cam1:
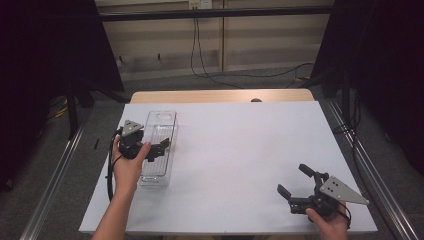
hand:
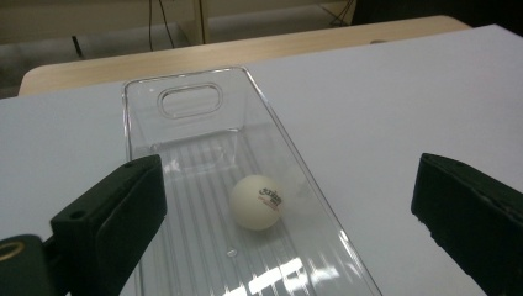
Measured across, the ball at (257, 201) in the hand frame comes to 3.7 centimeters.
